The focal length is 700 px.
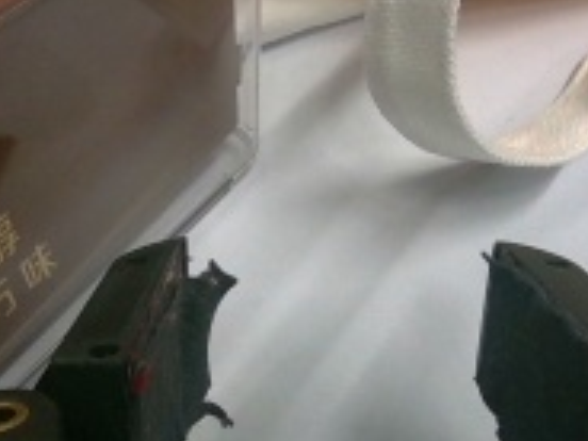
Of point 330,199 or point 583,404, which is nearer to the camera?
point 583,404

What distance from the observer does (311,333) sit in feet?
0.427

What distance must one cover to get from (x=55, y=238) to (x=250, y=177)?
0.054 m

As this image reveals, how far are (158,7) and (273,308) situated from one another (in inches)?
2.27

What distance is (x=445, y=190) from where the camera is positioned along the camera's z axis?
0.155 metres

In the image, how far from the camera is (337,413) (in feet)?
0.393

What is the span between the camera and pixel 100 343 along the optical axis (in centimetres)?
7.0

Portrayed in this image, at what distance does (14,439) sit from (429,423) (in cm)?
7.9

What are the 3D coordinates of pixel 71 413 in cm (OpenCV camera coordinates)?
(-2.2, 1.9, 6.7)

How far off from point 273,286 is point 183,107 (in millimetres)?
38

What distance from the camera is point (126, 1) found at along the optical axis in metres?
0.105

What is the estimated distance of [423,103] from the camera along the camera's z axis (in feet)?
0.423

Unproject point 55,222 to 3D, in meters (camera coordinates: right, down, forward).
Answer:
(-0.038, 0.000, 0.110)

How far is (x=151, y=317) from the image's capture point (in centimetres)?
7.7

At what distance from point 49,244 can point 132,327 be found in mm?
45

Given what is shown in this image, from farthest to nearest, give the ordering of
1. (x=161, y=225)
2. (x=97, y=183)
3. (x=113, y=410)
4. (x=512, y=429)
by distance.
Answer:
(x=161, y=225), (x=97, y=183), (x=512, y=429), (x=113, y=410)

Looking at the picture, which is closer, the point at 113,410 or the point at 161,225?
the point at 113,410

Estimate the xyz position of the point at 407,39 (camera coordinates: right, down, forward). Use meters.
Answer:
(0.019, -0.031, 0.123)

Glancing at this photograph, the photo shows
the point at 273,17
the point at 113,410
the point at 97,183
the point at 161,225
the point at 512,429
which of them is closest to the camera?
the point at 113,410

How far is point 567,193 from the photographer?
0.514 feet

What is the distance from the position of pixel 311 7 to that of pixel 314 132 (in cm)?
3.7

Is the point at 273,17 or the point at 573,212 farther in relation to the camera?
the point at 273,17

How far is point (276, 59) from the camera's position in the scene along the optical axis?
0.183 meters
